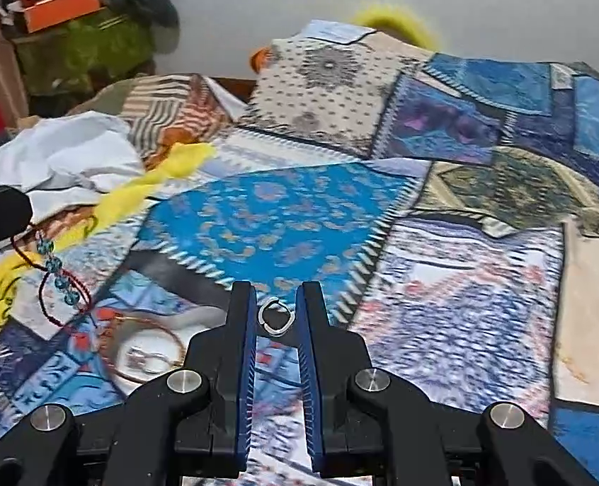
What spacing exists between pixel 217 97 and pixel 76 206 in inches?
19.45

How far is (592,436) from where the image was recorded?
7.85 inches

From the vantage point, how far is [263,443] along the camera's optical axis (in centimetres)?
22.7

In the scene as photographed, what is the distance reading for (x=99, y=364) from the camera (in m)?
0.305

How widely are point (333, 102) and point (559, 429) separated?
557 mm

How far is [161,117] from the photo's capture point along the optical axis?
41.30 inches

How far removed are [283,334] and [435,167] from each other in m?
0.306

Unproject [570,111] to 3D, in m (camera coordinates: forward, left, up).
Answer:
(0.638, -0.482, 0.213)

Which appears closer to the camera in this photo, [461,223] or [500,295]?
[500,295]

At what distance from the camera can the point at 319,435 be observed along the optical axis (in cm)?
7.6

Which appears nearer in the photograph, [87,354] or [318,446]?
[318,446]

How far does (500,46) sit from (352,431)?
5.026 ft

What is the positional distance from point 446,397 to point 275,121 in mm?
530

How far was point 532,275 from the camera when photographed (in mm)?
298

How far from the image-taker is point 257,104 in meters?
0.692

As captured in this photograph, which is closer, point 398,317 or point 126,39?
point 398,317

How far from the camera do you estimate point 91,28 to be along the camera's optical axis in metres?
1.324

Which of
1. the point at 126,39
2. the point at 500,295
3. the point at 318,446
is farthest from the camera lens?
the point at 126,39

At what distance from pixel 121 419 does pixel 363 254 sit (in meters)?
0.321

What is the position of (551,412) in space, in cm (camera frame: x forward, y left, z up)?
(21.8, -15.2, -10.6)

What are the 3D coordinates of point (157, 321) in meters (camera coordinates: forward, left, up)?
(0.303, 0.102, -0.059)

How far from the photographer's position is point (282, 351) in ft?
1.041

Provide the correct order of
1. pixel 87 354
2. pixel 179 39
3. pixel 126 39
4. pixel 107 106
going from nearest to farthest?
pixel 87 354 → pixel 107 106 → pixel 126 39 → pixel 179 39
